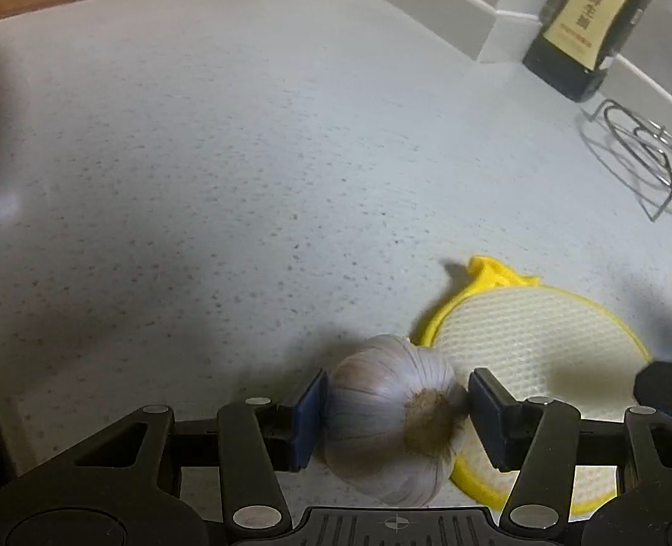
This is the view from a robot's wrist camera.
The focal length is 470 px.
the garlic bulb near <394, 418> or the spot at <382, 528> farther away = the garlic bulb near <394, 418>
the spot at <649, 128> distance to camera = 46.7 centimetres
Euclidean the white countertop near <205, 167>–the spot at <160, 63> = 11.7 centimetres
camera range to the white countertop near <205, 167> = 23.2 centimetres
